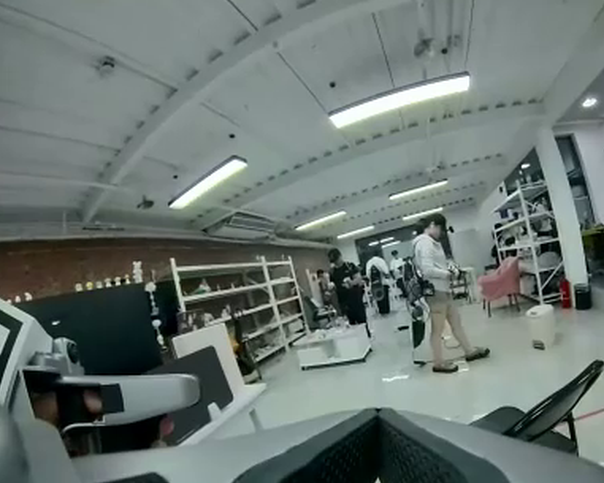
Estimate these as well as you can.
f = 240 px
Is the distance from the camera to the spot at pixel (x=466, y=371) greater than the distance to the spot at pixel (x=328, y=349)?
Answer:
Nope.
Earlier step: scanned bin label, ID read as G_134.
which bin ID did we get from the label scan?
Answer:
G_134
How far is the chair at (x=554, y=404) away from the spot at pixel (x=422, y=358)? (in meters) Number only.
Answer:
2.35
Next: the spot at pixel (x=484, y=98) or the spot at pixel (x=346, y=285), which is closer to the camera?
Answer:
spot at pixel (x=484, y=98)
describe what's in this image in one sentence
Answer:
A wide-angle view of a bright workshop-like room with several people standing around, white shelving units, a pink chair, a black chair and long ceiling lights, with parts of a device in the foreground.
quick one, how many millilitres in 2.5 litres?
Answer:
2500 mL
How much distance separates the camera from the chair at (x=554, y=404)? (in meters) Number only.
Answer:
0.23
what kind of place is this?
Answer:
It's an indoor open workspace with a pale, shiny floor.
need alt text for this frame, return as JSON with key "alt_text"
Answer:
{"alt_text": "Fisheye view of people standing in a large room with white shelves and long ceiling lights"}
